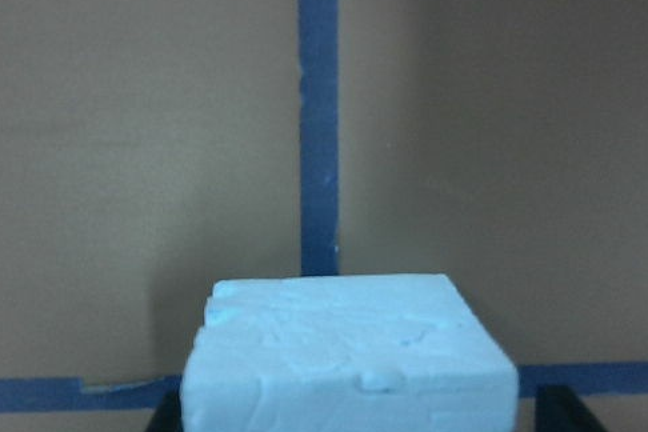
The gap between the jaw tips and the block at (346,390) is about 2 in.
